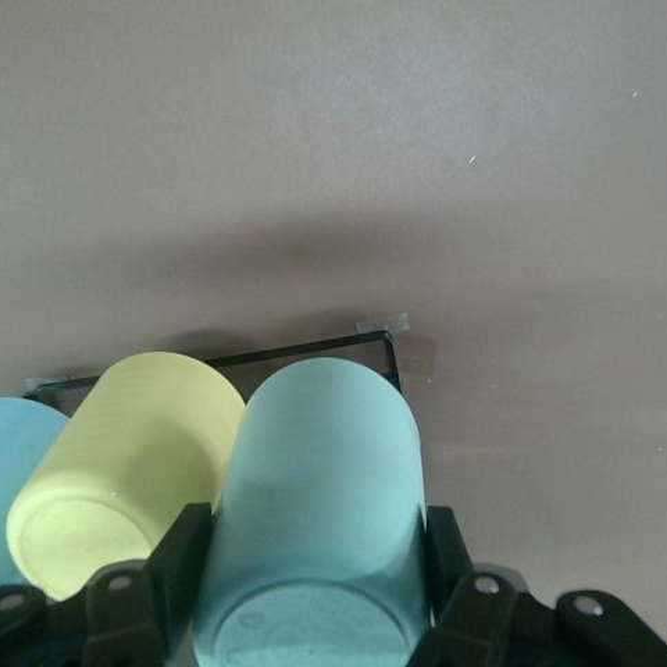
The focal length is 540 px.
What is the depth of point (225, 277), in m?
0.31
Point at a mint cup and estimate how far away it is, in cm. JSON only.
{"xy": [313, 514], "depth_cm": 13.0}
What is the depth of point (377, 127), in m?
0.29
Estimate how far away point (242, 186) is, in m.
0.30
